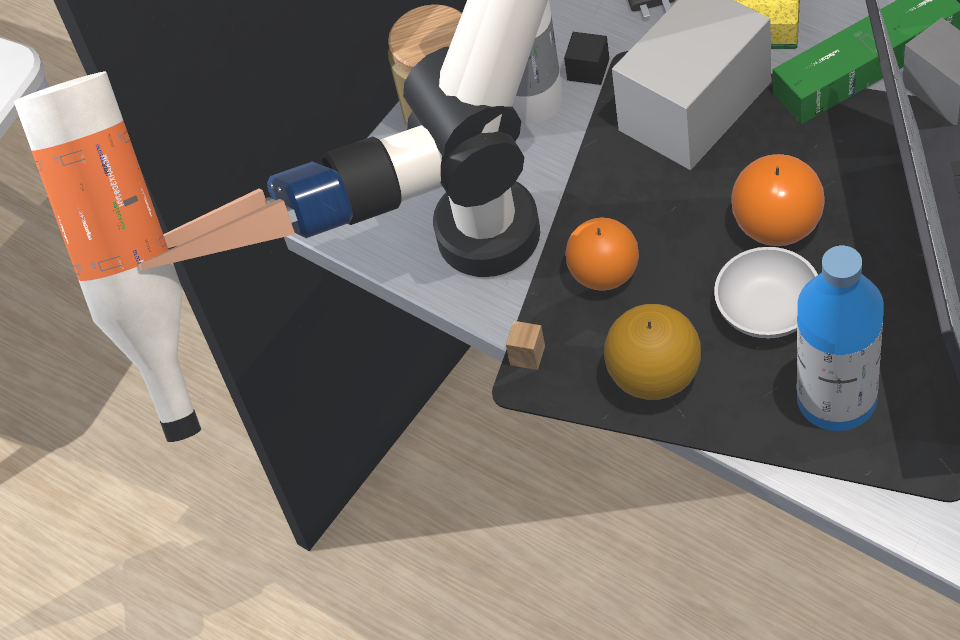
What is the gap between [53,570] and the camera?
8.586 feet

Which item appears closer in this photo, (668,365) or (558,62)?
(668,365)

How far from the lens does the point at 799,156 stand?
5.965 feet

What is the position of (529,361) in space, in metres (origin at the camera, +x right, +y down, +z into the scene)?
(0.043, 0.036, 1.719)

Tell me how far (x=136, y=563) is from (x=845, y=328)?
133.2 cm

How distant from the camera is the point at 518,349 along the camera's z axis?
1.707 m

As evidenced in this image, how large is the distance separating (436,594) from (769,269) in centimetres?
92.8

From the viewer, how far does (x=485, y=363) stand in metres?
2.708

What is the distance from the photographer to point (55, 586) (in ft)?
8.541

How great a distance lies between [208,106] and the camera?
1.961m

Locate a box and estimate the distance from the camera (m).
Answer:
[692, 77], 1.769 m

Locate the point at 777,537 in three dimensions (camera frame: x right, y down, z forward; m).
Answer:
(0.374, 0.274, 2.508)

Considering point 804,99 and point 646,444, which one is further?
point 646,444

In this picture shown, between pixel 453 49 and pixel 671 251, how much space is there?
29.9cm

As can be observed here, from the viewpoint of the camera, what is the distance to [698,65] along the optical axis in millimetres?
1776

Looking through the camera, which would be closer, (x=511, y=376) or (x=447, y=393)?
(x=511, y=376)

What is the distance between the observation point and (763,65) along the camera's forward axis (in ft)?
6.023

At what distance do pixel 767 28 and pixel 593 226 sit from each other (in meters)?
0.253

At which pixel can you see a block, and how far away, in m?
(525, 345), 1.703 m
